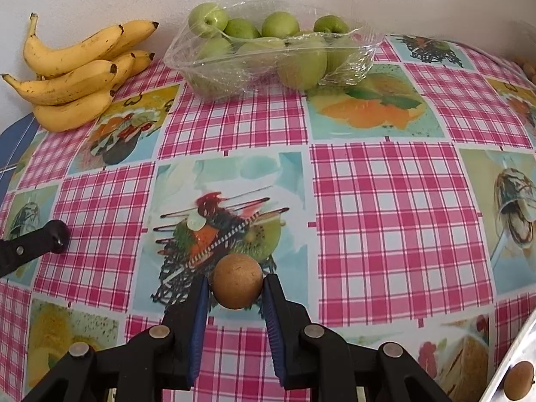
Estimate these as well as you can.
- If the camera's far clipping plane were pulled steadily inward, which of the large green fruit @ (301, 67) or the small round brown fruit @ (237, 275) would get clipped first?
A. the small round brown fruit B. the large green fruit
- B. the large green fruit
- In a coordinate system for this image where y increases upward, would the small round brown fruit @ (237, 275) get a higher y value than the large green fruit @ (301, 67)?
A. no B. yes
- A. no
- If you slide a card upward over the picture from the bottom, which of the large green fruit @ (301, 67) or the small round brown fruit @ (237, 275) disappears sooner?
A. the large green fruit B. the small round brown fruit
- B. the small round brown fruit
